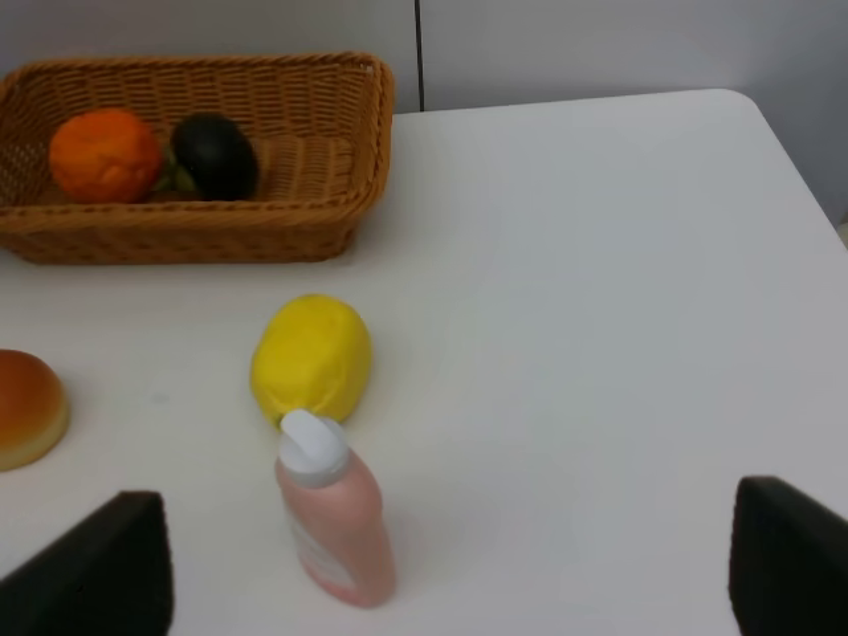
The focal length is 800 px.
Quick one: lateral offset from the jaws to the pink bottle at (331, 490) in cm? Leave out the unit. Count right as positive. -3.6
How far must I translate sideways so my jaws align with the lemon at (310, 365) in cm? Leave out the unit. Positive means right. -5.6
How far should I advance the hand so its fingertips are level with the pink bottle at (331, 490) in cm? Leave out the unit. 17.9
Along the approach vector, what's the offset from the TCP to the lemon at (310, 365) in cm? Leave out the unit. 29.4
